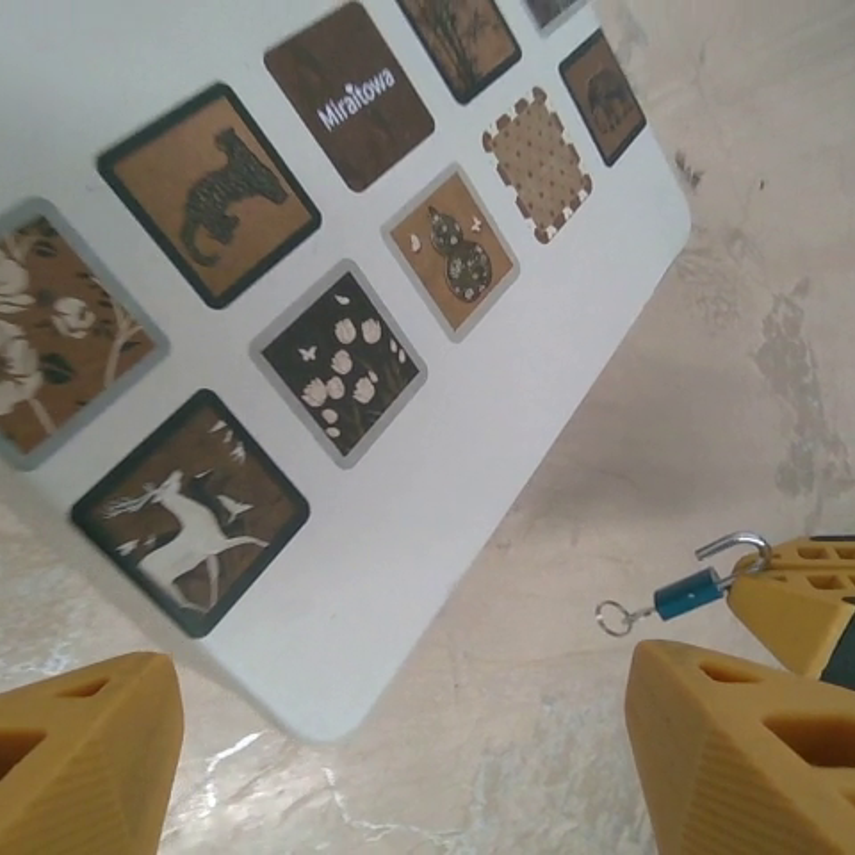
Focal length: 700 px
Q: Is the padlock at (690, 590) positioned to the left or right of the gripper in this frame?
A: right
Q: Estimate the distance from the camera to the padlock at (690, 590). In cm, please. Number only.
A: 26.6
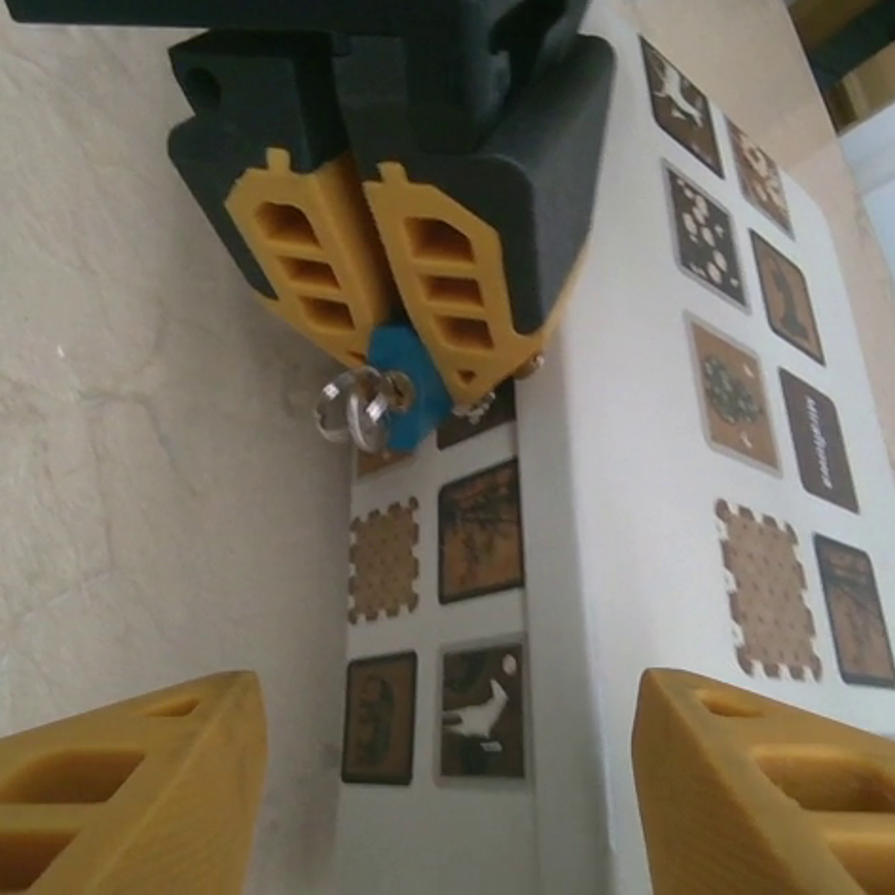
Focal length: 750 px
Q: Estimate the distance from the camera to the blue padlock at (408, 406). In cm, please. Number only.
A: 14.6
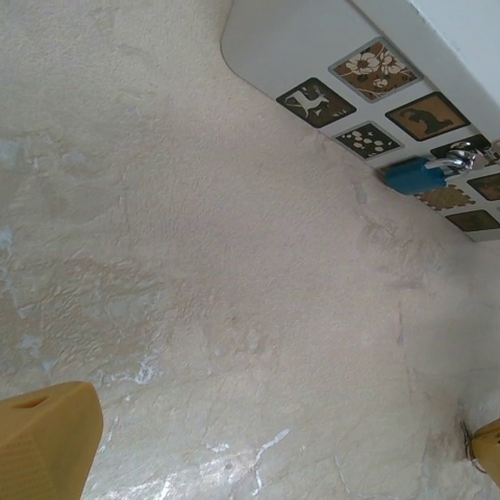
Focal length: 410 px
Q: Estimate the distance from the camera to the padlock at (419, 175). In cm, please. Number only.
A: 21.7
